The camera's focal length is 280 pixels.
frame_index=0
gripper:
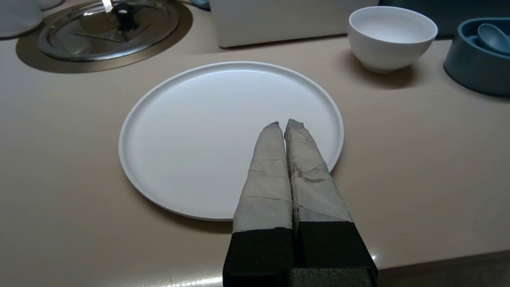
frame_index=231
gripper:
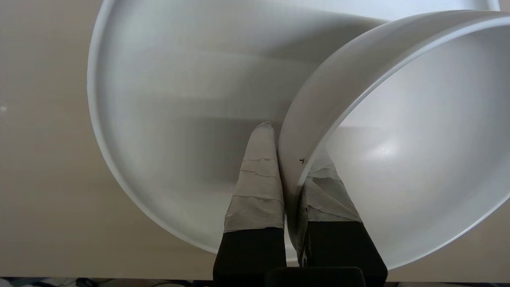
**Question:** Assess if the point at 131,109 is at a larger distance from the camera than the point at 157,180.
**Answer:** No.

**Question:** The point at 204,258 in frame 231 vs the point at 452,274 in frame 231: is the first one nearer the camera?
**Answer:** Yes.

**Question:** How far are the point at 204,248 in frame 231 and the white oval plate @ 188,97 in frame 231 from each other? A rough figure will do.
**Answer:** Approx. 122 mm.

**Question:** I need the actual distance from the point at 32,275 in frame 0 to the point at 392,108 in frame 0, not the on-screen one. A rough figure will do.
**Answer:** Approx. 402 mm.

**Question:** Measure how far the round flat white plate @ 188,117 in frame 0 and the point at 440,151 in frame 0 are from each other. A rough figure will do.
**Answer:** Approx. 287 mm.

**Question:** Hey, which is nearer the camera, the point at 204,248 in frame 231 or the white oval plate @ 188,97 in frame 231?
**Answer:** The white oval plate @ 188,97 in frame 231.

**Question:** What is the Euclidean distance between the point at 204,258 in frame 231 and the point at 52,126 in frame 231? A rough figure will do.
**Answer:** Approx. 160 mm.

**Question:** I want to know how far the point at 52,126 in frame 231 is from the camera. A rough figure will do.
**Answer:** Approx. 185 mm.

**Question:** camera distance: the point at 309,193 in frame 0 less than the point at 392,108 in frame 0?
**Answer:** Yes.

